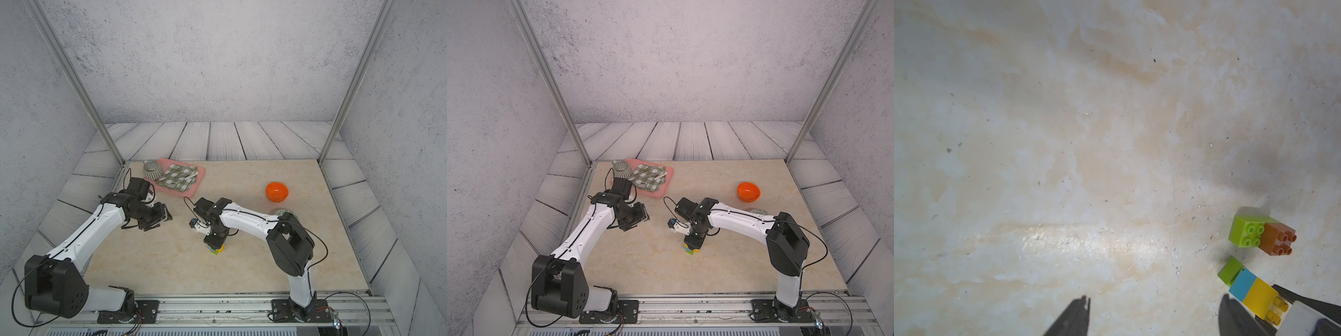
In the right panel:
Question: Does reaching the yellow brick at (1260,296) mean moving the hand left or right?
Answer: Right

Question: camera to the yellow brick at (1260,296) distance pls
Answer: 238 millimetres

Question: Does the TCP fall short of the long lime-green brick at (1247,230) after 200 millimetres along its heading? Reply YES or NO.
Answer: NO

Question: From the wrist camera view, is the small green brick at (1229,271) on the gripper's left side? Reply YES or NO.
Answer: NO

